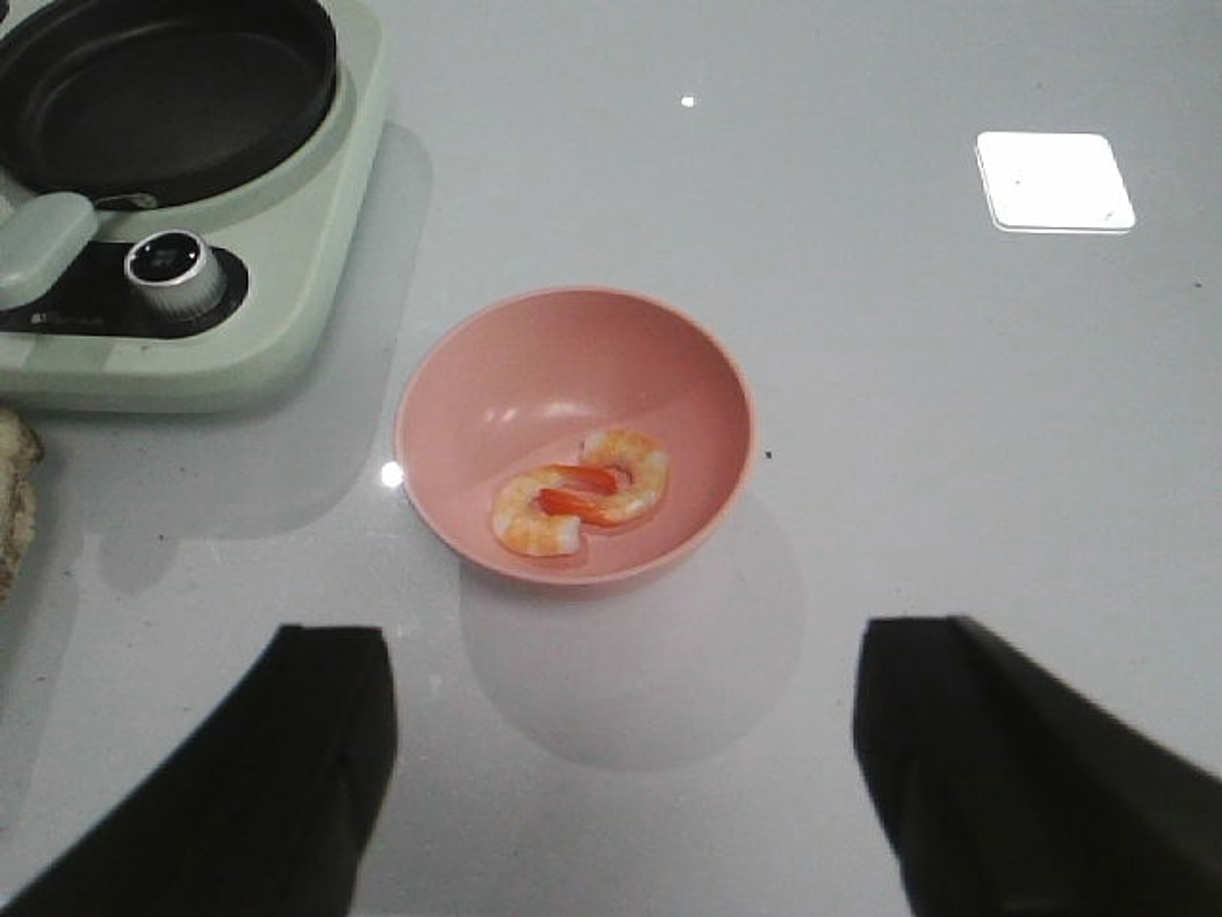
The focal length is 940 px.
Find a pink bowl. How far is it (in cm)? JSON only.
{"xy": [548, 367], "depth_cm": 40.4}
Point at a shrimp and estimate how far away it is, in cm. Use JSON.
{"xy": [621, 449], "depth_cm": 40.0}
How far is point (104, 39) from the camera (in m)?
0.485
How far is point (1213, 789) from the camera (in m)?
0.076
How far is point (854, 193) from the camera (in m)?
0.508
